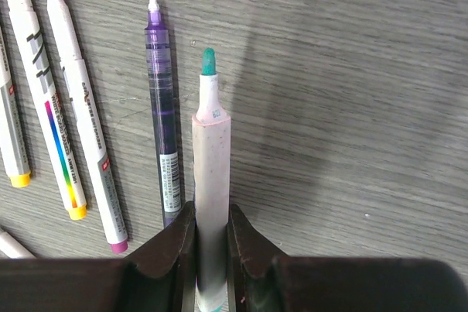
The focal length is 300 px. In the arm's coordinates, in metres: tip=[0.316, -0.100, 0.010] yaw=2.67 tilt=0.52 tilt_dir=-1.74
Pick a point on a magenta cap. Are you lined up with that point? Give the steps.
Magenta cap: pixel (120, 247)
Spot straight below the gripper: (212, 206)
Gap right in the image ≈ -0.049 m
Gap up in the image ≈ -0.026 m
Image right, in the arm's axes = (cos(yaw), sin(yaw)) = (cos(2.67), sin(2.67)) = (-0.891, 0.454)
Image up, in the arm's axes = (-sin(yaw), cos(yaw)) = (-0.454, -0.891)
Move = gap right · image right + gap up · image up = -0.049 · (-0.891, 0.454) + (-0.026) · (-0.454, -0.891) = (0.055, 0.001) m
Target = tip + move = (0.316, -0.100) + (0.055, 0.001) = (0.371, -0.099) m
Distance to move = √(0.055² + 0.001²) = 0.055 m
Lined up (within 0.02 m)? 0.055 ≥ 0.02, so no
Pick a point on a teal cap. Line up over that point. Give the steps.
Teal cap: pixel (209, 55)
Spot straight below the gripper: (212, 206)
Gap right in the image ≈ 0.004 m
Gap up in the image ≈ 0.071 m
Image right, in the arm's axes = (cos(yaw), sin(yaw)) = (cos(2.67), sin(2.67)) = (-0.891, 0.454)
Image up, in the arm's axes = (-sin(yaw), cos(yaw)) = (-0.454, -0.891)
Move = gap right · image right + gap up · image up = 0.004 · (-0.891, 0.454) + 0.071 · (-0.454, -0.891) = (-0.036, -0.061) m
Target = tip + move = (0.316, -0.100) + (-0.036, -0.061) = (0.280, -0.161) m
Distance to move = √((-0.036)² + (-0.061)²) = 0.071 m
Already lined up (within 0.02 m)? 0.071 ≥ 0.02, so no
